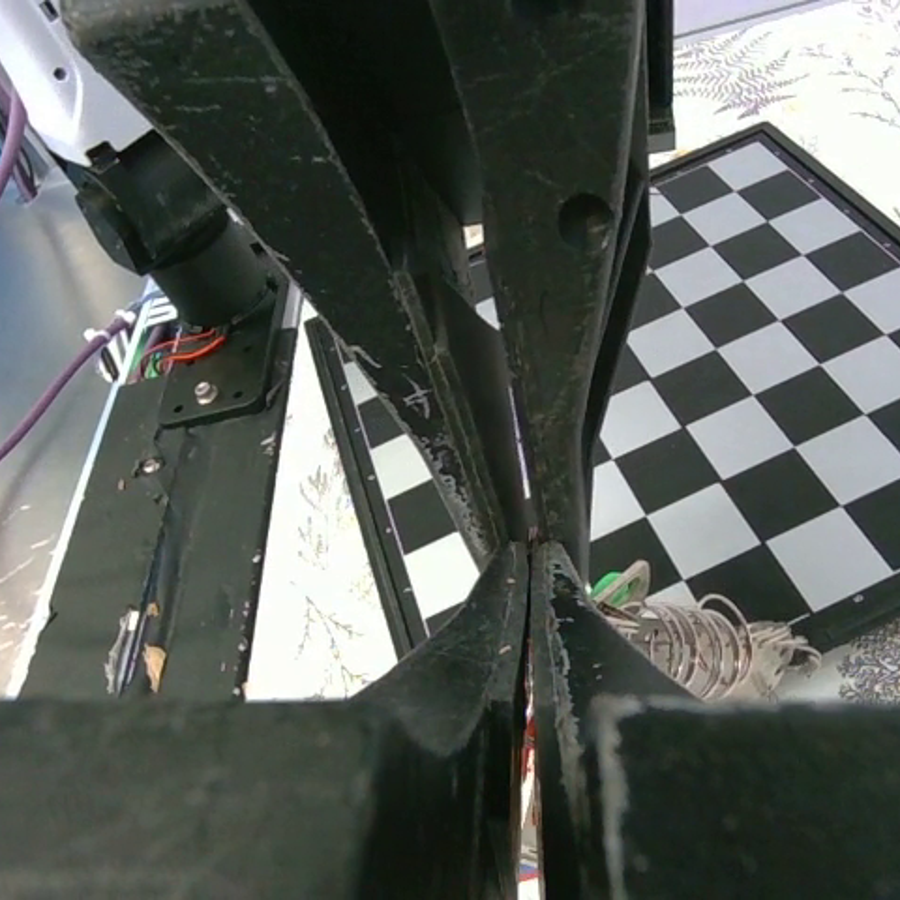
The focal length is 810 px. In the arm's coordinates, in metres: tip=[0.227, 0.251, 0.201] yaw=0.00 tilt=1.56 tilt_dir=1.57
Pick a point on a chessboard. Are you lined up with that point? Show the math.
Chessboard: at (861, 445)
Spot straight below the gripper: (655, 835)
Offset right in the image ≈ 0.107 m
Offset up in the image ≈ 0.146 m
Image right, in the arm's axes = (cos(yaw), sin(yaw)) = (cos(0.00), sin(0.00)) = (1.000, 0.000)
Image up, in the arm's axes = (-sin(yaw), cos(yaw)) = (0.000, 1.000)
Move = offset right * image right + offset up * image up = 0.107 * (1.000, 0.000) + 0.146 * (0.000, 1.000) = (0.107, 0.146) m
Goal = tip + move = (0.227, 0.251) + (0.107, 0.146) = (0.334, 0.397) m
Distance to move = sqrt(0.107^2 + 0.146^2) = 0.181 m
Lined up (within 0.02 m)? 0.181 >= 0.02, so no
